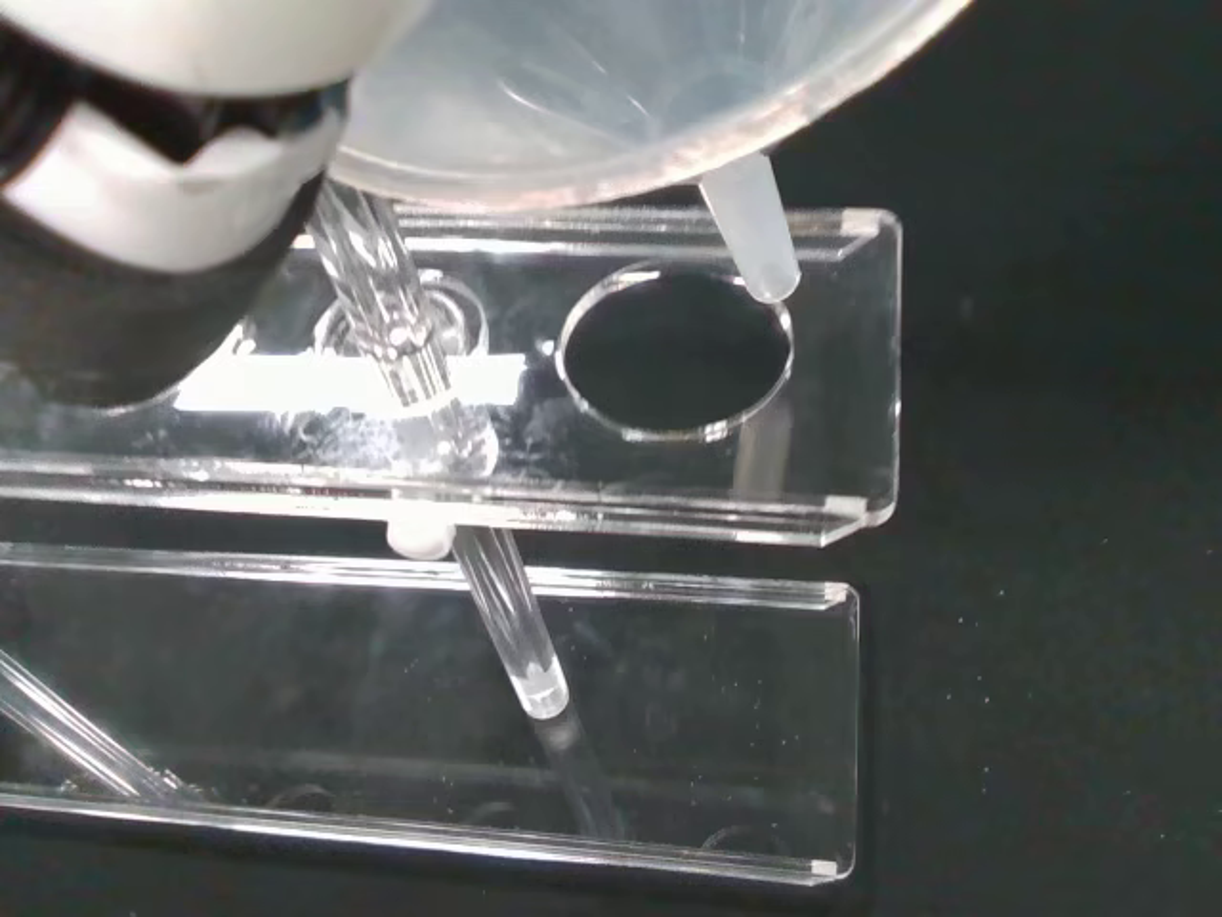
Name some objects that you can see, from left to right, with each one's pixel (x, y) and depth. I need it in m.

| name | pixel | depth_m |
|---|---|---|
| clear glass tube | [31, 703] | 0.405 |
| clear glass tube | [358, 237] | 0.220 |
| clear acrylic rack | [610, 369] | 0.225 |

